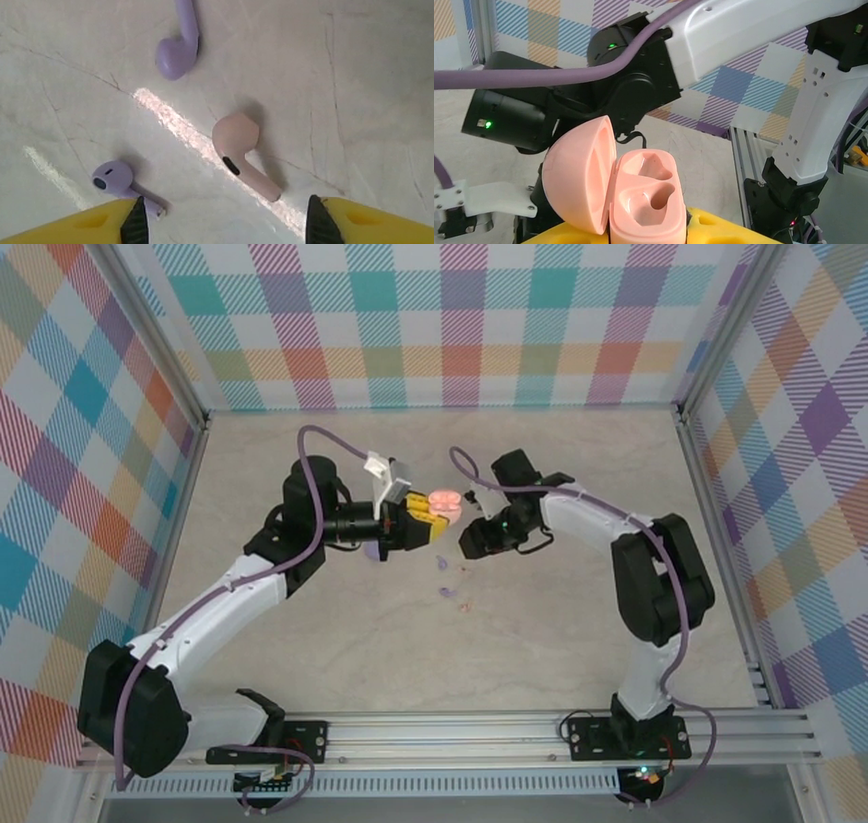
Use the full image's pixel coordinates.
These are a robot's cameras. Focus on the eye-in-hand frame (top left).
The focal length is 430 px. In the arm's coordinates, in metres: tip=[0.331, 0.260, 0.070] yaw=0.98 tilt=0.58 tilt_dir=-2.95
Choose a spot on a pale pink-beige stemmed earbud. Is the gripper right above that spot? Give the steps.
Pale pink-beige stemmed earbud: at (239, 149)
Spot straight below the gripper: (298, 150)
Offset right in the image ≈ -0.017 m
Offset up in the image ≈ 0.002 m
Image right, in the arm's axes = (cos(yaw), sin(yaw)) = (cos(0.98), sin(0.98)) = (0.557, 0.830)
Image up, in the arm's axes = (-sin(yaw), cos(yaw)) = (-0.830, 0.557)
Move = offset right · image right + offset up · image up = -0.017 · (0.557, 0.830) + 0.002 · (-0.830, 0.557) = (-0.011, -0.013) m
Goal = tip + move = (0.331, 0.260) + (-0.011, -0.013) = (0.320, 0.247) m
Length of the move = √((-0.011)² + (-0.013)²) = 0.017 m
Lined up (within 0.02 m)? 0.017 < 0.02, so yes
